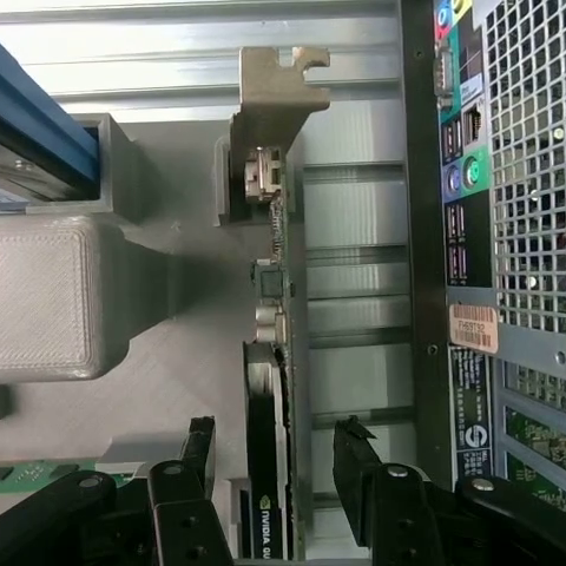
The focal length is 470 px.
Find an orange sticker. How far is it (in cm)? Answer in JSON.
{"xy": [472, 323], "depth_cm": 18.8}
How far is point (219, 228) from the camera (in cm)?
21.8
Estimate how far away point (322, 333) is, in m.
0.228
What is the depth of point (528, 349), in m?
0.152
